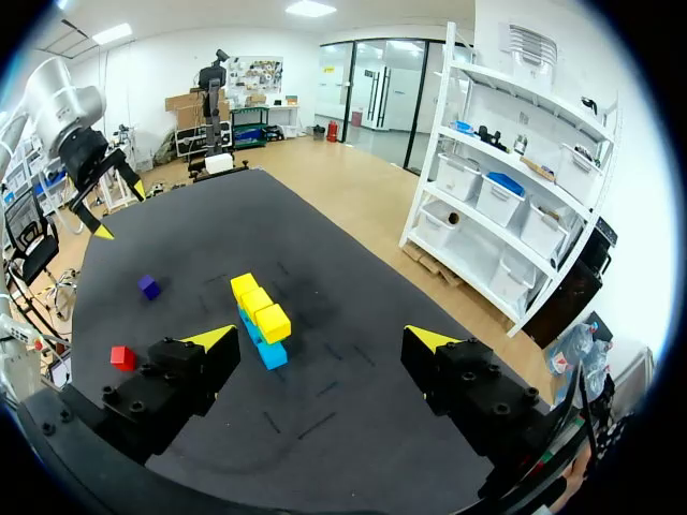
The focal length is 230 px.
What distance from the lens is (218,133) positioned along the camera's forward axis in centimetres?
221.0

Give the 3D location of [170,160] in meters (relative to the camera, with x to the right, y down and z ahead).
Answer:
(-2.792, -1.577, 3.049)

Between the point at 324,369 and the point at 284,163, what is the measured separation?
3006 mm

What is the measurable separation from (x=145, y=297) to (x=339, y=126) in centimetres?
434.3

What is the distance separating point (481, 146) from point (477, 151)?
41.8 cm

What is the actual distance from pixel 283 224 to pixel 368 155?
3489 mm

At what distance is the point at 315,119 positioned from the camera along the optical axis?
4.153 meters

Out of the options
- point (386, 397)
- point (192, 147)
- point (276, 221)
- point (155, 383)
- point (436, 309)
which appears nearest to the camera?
point (155, 383)

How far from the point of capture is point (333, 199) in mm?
2199

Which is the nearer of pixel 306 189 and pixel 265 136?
pixel 306 189

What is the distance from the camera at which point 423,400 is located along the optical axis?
24.7cm

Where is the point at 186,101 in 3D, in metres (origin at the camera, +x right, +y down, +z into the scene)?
(-2.213, -2.308, 2.430)

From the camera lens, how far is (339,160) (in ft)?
10.341

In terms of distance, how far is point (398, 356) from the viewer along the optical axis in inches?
12.01

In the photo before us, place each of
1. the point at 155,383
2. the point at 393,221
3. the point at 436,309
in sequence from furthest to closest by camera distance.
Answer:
the point at 393,221
the point at 436,309
the point at 155,383

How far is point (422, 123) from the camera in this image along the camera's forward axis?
105.52 inches

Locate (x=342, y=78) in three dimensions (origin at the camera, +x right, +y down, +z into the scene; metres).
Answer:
(0.253, -3.078, 3.227)

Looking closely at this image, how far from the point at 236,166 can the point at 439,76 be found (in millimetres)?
3037

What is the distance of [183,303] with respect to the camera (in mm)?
329

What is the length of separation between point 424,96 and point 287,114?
8.758 ft

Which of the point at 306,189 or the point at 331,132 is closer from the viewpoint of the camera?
the point at 306,189

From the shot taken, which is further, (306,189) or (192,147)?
(192,147)

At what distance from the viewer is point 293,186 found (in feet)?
7.754
